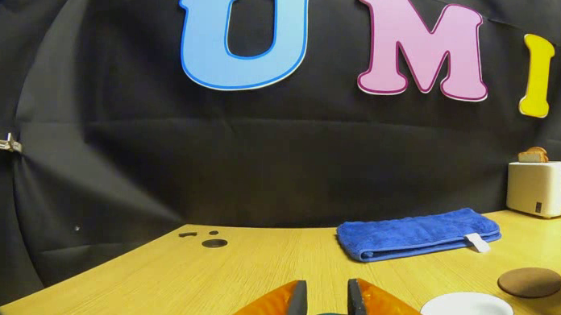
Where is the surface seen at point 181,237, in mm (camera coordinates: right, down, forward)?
(-244, 211, 563)

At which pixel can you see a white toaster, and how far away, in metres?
(540, 188), 0.417 metres

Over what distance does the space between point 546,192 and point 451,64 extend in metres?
0.47

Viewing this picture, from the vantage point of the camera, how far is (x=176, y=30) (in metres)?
0.51

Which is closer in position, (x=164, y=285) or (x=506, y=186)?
(x=164, y=285)

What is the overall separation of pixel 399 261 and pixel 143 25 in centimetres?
81.4

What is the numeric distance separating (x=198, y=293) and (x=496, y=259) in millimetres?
468

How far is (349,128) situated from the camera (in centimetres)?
55.6

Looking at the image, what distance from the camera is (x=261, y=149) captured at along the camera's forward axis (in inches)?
22.77

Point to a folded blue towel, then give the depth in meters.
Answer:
[417,234], 0.432 meters

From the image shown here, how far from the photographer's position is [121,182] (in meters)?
0.59

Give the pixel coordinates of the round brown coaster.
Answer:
[529, 282]

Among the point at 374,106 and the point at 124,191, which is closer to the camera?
the point at 374,106

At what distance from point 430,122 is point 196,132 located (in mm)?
554

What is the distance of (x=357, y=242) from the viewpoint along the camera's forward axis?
0.44m

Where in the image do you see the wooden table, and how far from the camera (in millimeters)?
(151, 296), 264 millimeters

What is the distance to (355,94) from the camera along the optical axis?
0.54 metres

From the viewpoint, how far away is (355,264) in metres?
0.39

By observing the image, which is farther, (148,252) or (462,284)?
(148,252)

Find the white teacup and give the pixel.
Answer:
[467,312]

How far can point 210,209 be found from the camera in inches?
24.75

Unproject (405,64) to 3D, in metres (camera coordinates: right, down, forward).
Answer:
(0.278, -0.247, 0.507)
